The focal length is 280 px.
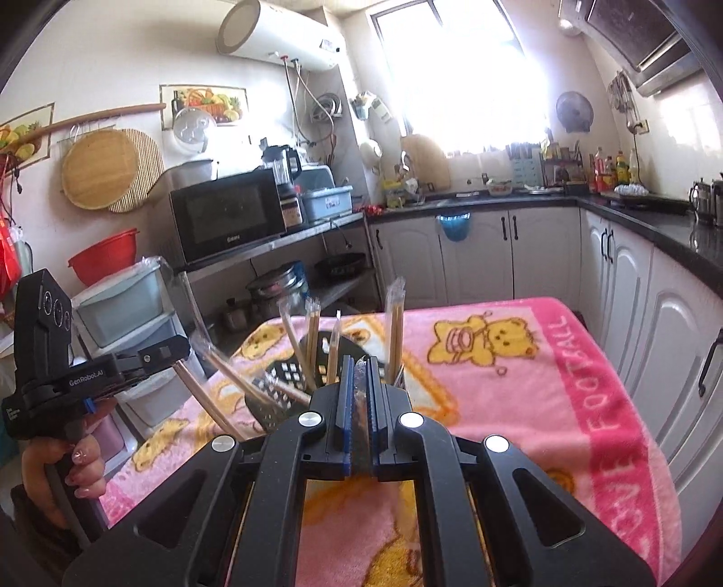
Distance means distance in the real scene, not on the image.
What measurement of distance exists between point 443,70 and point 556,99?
904 millimetres

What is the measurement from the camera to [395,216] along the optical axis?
5.185ft

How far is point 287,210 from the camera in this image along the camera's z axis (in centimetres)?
117.0

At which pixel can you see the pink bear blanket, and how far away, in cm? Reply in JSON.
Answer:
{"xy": [520, 384], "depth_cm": 34.8}

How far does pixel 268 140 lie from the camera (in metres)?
1.45

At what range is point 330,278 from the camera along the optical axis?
61.82 inches

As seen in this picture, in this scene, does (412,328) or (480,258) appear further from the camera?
(480,258)

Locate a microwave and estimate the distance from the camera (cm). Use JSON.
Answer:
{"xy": [226, 221], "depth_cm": 84.5}

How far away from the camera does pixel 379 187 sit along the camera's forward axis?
6.596 ft

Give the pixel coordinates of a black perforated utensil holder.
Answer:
(284, 376)

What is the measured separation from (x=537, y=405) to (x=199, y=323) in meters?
0.91

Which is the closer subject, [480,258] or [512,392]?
[512,392]

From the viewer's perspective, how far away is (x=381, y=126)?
188.1 centimetres

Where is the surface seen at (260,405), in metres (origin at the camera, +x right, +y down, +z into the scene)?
(-0.113, 0.124, 0.286)

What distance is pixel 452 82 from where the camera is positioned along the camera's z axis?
5.126ft

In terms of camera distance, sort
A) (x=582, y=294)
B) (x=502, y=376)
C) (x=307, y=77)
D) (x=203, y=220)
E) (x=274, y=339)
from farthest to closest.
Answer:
(x=307, y=77)
(x=582, y=294)
(x=203, y=220)
(x=274, y=339)
(x=502, y=376)

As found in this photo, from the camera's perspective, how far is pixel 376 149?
1.80 metres

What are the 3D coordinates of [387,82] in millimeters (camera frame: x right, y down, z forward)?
(225, -1710, 1714)

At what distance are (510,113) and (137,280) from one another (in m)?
2.31

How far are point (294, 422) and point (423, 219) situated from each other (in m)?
1.55
